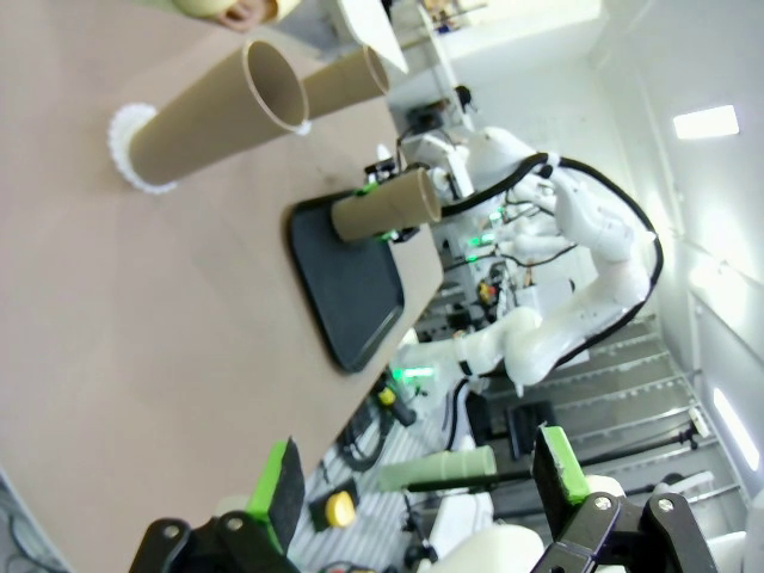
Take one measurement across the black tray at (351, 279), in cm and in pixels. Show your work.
True span ≈ 26.1 cm
Opposite edges: (321, 198), (376, 348)
Span in the image = sqrt((376 - 321)^2 + (348 - 198)^2) = 160 px
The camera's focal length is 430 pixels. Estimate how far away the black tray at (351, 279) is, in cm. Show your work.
Depth = focal length * true span / span in the image = 430 * 26.1 / 160 = 70.1 cm
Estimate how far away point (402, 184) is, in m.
0.618
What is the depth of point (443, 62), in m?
3.271
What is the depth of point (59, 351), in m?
0.252
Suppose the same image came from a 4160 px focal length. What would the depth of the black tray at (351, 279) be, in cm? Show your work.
Depth = focal length * true span / span in the image = 4160 * 26.1 / 160 = 678.6 cm
